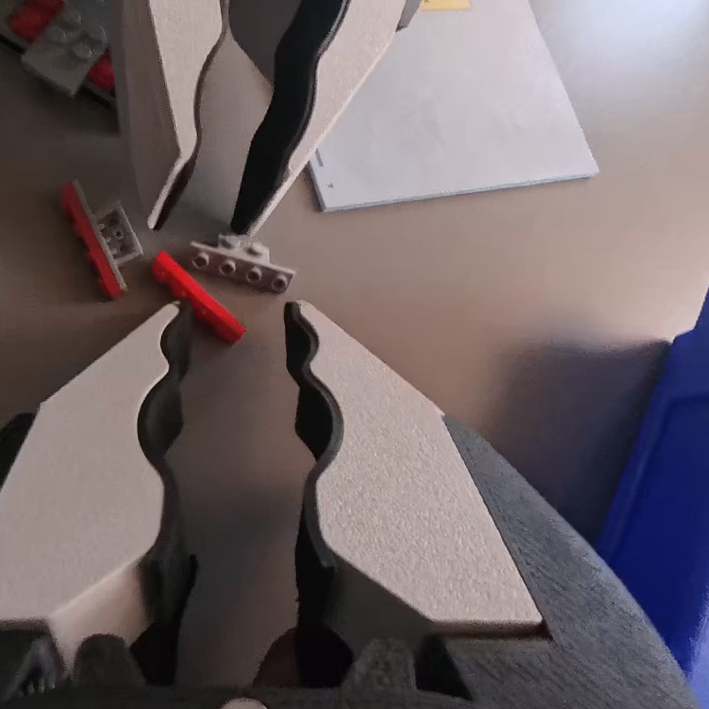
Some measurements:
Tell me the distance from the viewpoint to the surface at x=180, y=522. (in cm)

roughly 13.5 cm

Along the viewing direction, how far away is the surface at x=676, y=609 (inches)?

roughly 5.6 in

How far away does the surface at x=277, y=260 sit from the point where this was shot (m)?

roughly 0.168 m

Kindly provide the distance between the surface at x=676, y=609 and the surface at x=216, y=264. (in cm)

roughly 14.0 cm

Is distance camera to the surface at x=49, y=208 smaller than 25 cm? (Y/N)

Y

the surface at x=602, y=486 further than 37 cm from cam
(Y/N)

N

